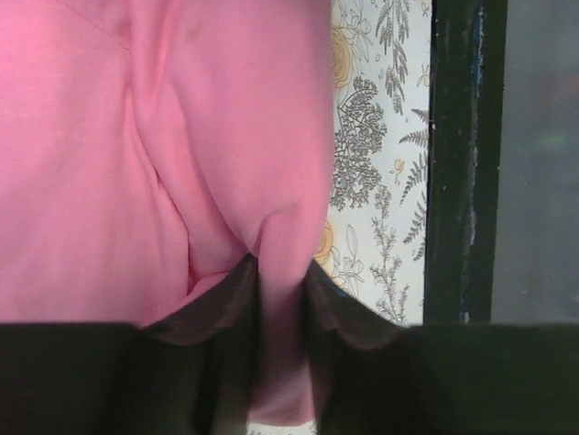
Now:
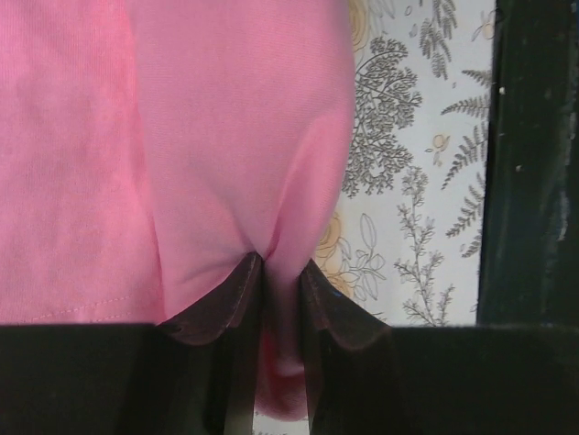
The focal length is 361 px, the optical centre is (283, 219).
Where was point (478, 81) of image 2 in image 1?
[421, 118]
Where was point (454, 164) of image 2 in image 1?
[408, 184]
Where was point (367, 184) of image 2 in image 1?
[351, 199]
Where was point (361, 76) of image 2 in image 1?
[347, 107]
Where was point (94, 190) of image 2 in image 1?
[140, 201]
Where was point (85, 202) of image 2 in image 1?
[130, 213]
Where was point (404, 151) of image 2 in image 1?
[376, 172]
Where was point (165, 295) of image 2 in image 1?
hidden
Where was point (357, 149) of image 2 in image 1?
[344, 169]
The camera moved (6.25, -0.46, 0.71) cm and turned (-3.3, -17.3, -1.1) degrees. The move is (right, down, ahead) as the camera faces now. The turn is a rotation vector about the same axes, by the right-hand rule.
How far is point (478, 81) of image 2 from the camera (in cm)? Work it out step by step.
In image 1: (421, 118)
Lens distortion: small
Corrected for the turn = (421, 118) rotated by (3.3, 17.3, 1.1) degrees = (575, 78)
Parallax in x = 575 - 478 = 97 px
Pixels from centre = 575 - 283 = 292 px
Depth = (focal length × move right - pixels from centre × move ahead) / parallax = (361 × 6.25 - 292 × 0.71) / 97 = (2256.25 - 207.32) / 97 = 2048.93 / 97 = 21.1 cm
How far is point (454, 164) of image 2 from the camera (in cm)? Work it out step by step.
In image 1: (408, 184)
Lens distortion: small
Corrected for the turn = (408, 184) rotated by (3.3, 17.3, 1.1) degrees = (552, 159)
Parallax in x = 552 - 454 = 98 px
Pixels from centre = 552 - 283 = 269 px
Depth = (focal length × move right - pixels from centre × move ahead) / parallax = (361 × 6.25 - 269 × 0.71) / 98 = (2256.25 - 190.99) / 98 = 2065.26 / 98 = 21.1 cm
